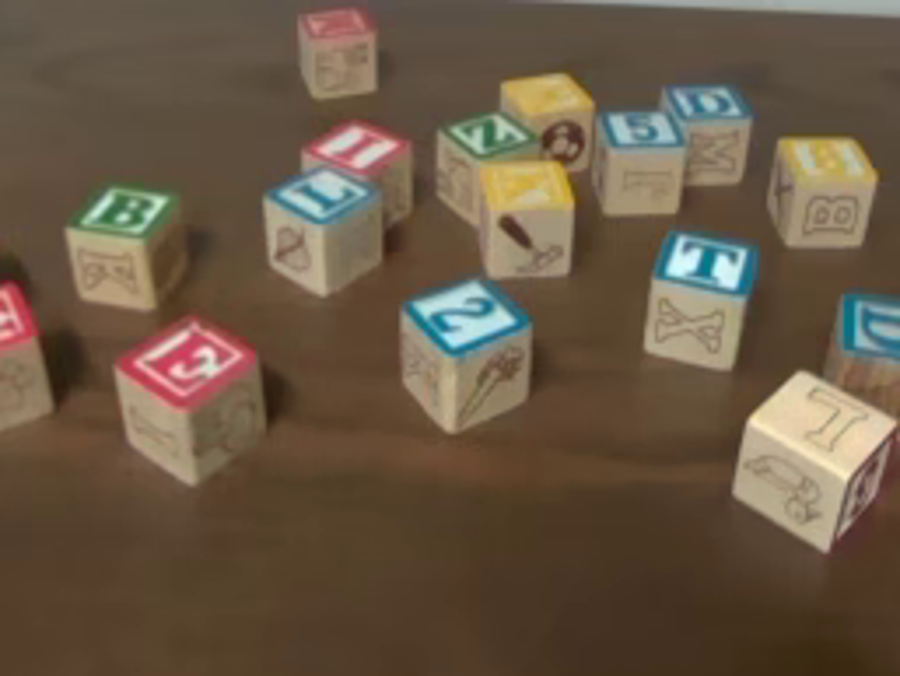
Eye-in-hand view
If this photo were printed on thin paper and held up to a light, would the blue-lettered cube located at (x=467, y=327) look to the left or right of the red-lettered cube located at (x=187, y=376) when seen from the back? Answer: left
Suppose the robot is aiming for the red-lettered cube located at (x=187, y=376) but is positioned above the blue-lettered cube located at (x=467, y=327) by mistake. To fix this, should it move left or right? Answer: left
